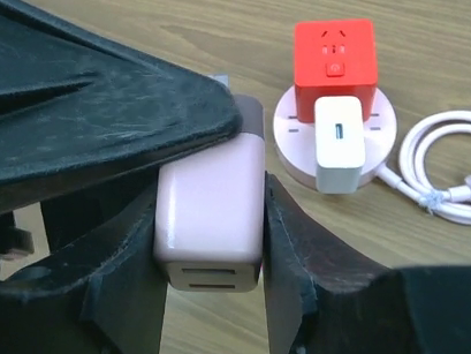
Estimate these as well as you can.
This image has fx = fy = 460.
Is the white plug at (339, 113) too wide for a 2cm grip?
(A) No (B) Yes
Answer: B
In image coordinates, must the red cube socket move up or down to reach the white plug?
(A) down (B) up
Answer: A
Which vertical direction in the frame gets the white disc over to the red cube socket?
(A) up (B) down
Answer: A
